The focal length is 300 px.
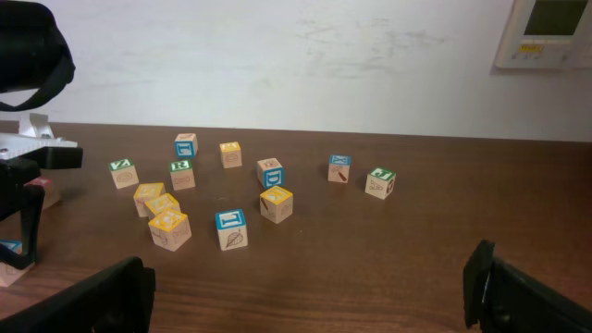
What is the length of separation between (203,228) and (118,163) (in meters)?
0.185

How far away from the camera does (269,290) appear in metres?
0.288

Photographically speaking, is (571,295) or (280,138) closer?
(571,295)

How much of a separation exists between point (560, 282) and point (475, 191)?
0.164 m

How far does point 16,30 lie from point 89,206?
246mm

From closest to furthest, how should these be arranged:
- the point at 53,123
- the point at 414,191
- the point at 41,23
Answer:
the point at 41,23
the point at 414,191
the point at 53,123

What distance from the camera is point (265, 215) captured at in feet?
1.249

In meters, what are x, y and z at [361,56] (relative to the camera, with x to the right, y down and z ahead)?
(0.124, -0.199, 0.548)

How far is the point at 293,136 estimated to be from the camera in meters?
0.607

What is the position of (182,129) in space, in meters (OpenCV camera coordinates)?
(-0.232, -0.075, 0.628)

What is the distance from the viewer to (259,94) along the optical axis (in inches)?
23.53

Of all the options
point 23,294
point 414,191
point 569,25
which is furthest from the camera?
point 569,25

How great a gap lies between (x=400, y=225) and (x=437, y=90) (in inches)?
12.74

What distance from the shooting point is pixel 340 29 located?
526 mm

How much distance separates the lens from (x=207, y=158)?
52.0 centimetres

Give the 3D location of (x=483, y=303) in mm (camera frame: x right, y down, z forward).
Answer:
(53, 39, 84)

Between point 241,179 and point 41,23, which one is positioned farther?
point 241,179

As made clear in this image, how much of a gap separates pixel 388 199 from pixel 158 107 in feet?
1.609

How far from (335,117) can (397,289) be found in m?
0.387

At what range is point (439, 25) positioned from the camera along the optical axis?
0.511 metres

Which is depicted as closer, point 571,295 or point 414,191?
point 571,295

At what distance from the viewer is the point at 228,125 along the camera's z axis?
635 mm

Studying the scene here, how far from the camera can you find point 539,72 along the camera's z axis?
0.537 metres
